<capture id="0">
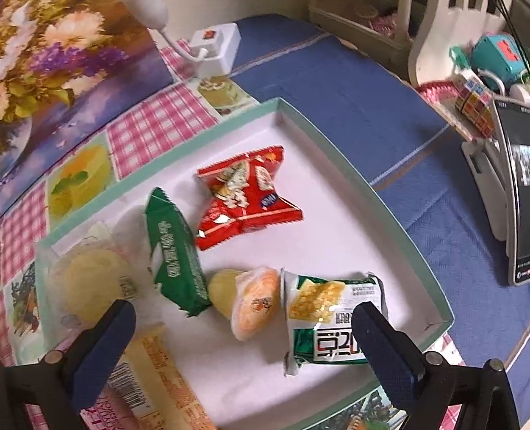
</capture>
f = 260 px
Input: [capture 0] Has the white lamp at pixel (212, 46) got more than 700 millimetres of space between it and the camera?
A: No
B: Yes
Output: A
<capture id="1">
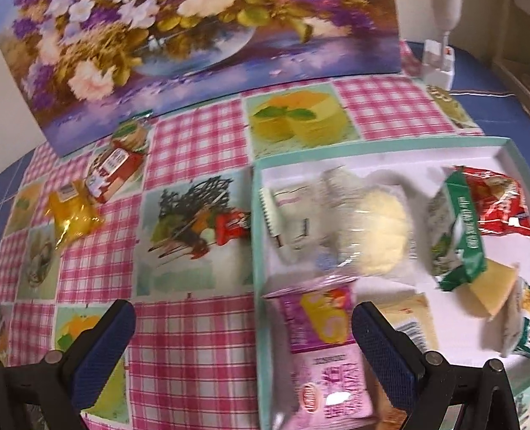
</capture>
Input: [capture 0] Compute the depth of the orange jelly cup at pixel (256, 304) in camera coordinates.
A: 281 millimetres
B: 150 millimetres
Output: B
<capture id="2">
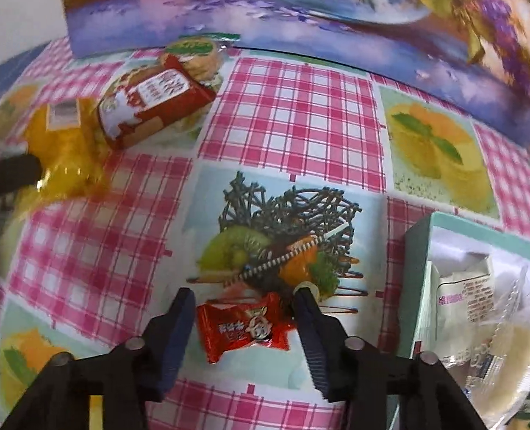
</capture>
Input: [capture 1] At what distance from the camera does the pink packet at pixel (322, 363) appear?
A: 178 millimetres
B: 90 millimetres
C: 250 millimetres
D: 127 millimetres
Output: D
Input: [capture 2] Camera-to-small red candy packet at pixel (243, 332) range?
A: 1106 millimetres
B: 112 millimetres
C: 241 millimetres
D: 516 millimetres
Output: B
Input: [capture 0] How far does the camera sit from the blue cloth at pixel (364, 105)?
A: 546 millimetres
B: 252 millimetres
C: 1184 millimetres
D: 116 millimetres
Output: B
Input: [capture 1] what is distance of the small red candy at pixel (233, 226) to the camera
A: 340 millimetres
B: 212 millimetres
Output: B
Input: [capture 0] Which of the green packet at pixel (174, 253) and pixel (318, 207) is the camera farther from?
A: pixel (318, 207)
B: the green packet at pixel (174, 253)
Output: A
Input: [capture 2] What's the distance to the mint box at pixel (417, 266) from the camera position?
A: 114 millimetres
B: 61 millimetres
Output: A
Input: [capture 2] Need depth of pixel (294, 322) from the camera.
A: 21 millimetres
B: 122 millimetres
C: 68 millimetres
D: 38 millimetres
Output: B
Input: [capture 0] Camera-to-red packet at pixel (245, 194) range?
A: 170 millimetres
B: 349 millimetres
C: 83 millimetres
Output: A
